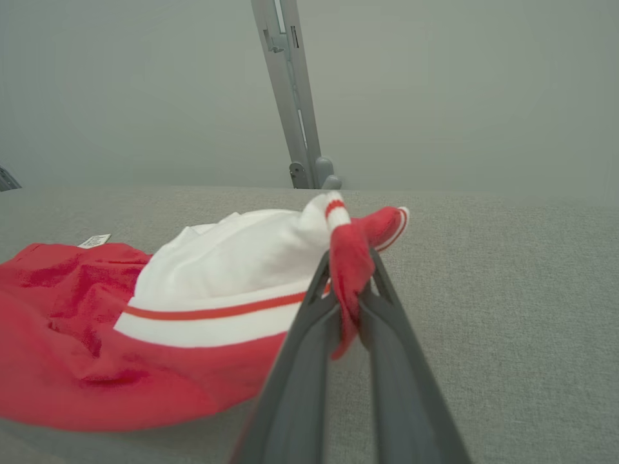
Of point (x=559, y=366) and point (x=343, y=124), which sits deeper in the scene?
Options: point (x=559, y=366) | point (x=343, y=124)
point (x=343, y=124)
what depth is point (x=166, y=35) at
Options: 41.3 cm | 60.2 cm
60.2 cm
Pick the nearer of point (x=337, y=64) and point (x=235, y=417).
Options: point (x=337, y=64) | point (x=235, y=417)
point (x=235, y=417)
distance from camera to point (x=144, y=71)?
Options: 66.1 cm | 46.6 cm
66.1 cm
